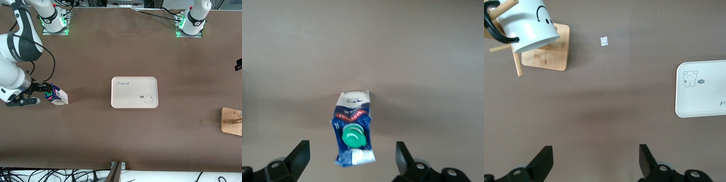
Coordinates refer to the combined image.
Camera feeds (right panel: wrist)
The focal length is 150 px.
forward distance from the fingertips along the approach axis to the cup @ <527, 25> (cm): 10
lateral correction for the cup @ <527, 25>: left
